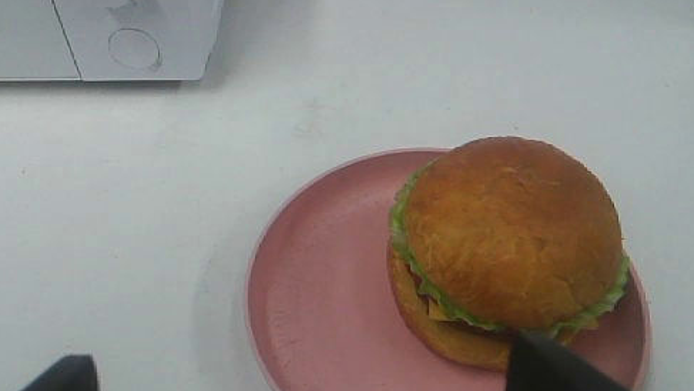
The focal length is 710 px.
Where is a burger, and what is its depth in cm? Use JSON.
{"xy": [505, 251], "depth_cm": 32.4}
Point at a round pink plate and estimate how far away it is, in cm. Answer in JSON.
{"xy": [319, 323], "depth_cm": 40.8}
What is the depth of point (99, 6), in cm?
48.5
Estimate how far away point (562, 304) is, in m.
0.331
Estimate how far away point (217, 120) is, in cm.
52.7
